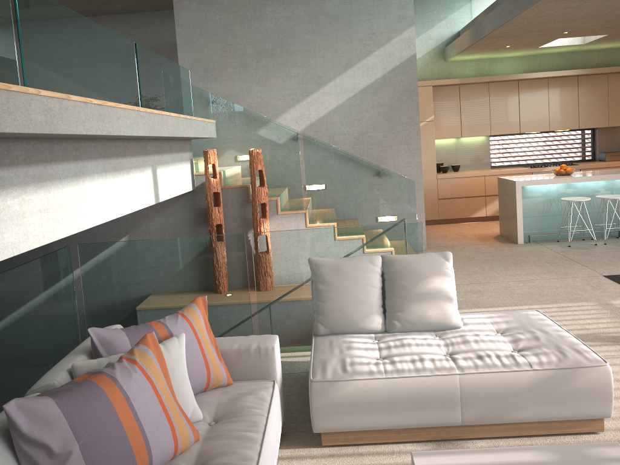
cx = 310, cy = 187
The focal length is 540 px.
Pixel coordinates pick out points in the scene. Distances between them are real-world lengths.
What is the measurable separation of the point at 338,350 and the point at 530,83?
795 centimetres

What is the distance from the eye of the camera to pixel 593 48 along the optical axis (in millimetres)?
9535

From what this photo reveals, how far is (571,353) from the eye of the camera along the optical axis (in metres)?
2.90

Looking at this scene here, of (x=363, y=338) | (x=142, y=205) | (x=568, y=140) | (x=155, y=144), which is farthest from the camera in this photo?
(x=568, y=140)

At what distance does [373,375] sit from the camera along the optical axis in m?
2.83

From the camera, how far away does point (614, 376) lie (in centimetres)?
347

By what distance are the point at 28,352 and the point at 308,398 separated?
6.15 feet

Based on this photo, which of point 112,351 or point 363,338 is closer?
point 112,351

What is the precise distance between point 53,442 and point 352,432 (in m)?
1.60

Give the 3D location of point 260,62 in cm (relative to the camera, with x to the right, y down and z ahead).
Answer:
(-70, -174, 746)

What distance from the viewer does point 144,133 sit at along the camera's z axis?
3.72 metres

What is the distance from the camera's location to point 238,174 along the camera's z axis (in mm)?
6270

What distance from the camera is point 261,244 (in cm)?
417

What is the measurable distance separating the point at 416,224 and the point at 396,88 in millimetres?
3723

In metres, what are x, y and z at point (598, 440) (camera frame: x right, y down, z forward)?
(1.50, 1.32, 2.78)

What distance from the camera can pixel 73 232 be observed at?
3.22m

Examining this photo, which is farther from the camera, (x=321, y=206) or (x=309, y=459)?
(x=321, y=206)

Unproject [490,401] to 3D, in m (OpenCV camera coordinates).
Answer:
(0.94, 1.11, 2.79)

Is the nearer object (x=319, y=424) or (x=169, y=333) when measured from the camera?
(x=169, y=333)

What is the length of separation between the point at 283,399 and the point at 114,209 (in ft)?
6.00

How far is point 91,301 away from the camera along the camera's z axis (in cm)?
426

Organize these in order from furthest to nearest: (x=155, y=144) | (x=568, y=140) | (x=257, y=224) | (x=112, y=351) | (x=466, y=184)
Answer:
(x=568, y=140) → (x=466, y=184) → (x=257, y=224) → (x=155, y=144) → (x=112, y=351)

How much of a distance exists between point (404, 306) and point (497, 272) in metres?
3.15
